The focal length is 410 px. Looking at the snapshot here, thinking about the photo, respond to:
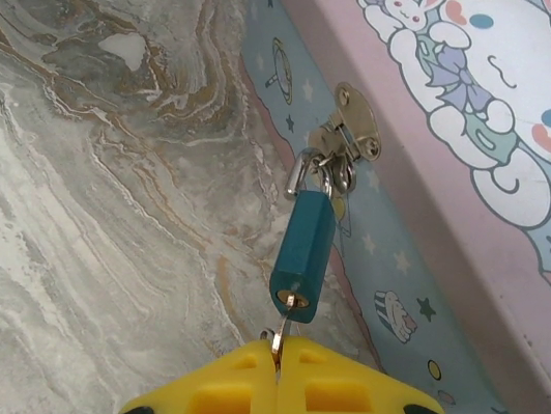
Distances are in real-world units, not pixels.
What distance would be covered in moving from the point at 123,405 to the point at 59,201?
0.074 metres

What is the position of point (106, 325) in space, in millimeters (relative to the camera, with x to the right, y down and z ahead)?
(-56, 39, 133)

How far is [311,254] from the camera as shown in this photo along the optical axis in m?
0.091

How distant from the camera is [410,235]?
0.328ft

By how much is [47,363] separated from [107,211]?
5.4cm

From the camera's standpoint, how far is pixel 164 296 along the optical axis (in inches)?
5.52

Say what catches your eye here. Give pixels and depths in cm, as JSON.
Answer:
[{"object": "key", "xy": [278, 343], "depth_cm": 8.7}, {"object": "hasp", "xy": [349, 140], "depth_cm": 11.3}, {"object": "tin", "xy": [385, 259], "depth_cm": 11.7}, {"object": "padlock", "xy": [302, 249], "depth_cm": 9.1}, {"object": "marble table", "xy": [64, 218], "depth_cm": 14.4}]

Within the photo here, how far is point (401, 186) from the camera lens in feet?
0.315

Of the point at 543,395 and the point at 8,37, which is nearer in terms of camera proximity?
the point at 543,395

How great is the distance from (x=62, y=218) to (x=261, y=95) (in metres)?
0.091

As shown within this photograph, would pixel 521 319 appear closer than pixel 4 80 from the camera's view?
Yes

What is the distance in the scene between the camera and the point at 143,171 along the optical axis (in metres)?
0.158

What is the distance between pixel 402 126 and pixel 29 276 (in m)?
0.126

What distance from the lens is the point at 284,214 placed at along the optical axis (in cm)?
16.2

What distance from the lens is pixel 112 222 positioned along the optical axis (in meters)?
0.147

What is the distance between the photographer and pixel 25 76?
0.164m

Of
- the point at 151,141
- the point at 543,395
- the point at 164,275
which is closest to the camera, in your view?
the point at 543,395

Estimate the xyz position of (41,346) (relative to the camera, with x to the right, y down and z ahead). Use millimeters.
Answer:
(-74, 44, 127)
